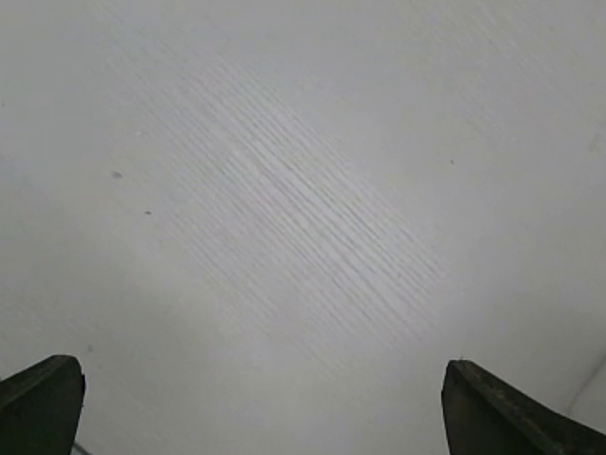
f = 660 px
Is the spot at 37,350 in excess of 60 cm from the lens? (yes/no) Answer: no
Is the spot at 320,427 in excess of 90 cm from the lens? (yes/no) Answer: no
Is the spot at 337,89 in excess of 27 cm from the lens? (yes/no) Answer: yes
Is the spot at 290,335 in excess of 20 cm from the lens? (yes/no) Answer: yes
